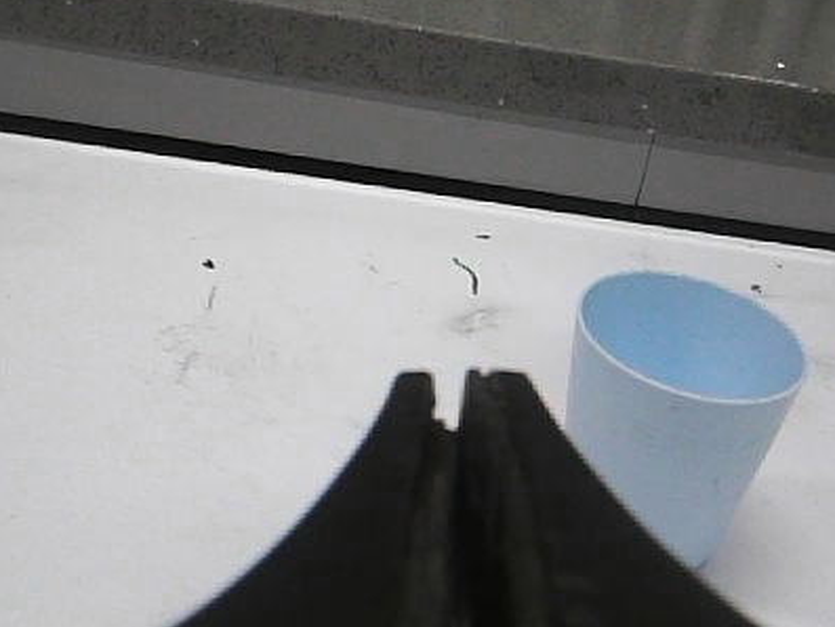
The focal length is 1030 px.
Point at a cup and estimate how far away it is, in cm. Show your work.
Position in the image: (684, 409)
Edge pixels: (572, 358), (764, 454)
Apparent size = sqrt((764 - 572)^2 + (454 - 358)^2) = 215 px
Real size: about 6.6 cm
Depth = focal length * real size / apparent size = 1030 * 6.6 / 215 = 31.6 cm
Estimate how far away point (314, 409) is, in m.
0.402
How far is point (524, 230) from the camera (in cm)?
56.6
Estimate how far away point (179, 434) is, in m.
0.378
